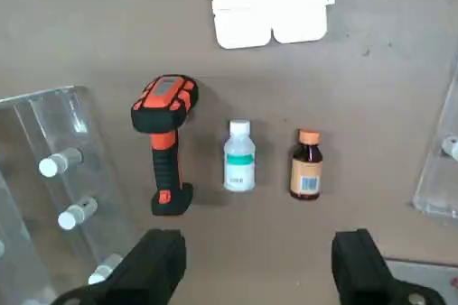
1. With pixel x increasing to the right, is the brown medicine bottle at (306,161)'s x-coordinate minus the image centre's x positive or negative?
Positive
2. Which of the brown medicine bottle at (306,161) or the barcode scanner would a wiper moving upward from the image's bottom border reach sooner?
The brown medicine bottle
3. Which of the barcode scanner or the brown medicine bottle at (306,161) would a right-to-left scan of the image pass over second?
The barcode scanner
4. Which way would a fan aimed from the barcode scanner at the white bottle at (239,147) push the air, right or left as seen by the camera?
Right
